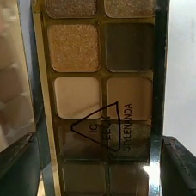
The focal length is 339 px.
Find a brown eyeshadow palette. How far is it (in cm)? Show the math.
Position in the image: (94, 57)
Edge pixels: (33, 96), (163, 96)
Size in pixels = 163 - 33 = 130 px
Physical size ≈ 5.1 cm
Depth = focal length · physical size / size in pixels = 339 · 5.1 / 130 = 13.3 cm
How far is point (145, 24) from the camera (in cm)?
12.0
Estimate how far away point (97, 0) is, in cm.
11.6
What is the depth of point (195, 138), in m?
0.45
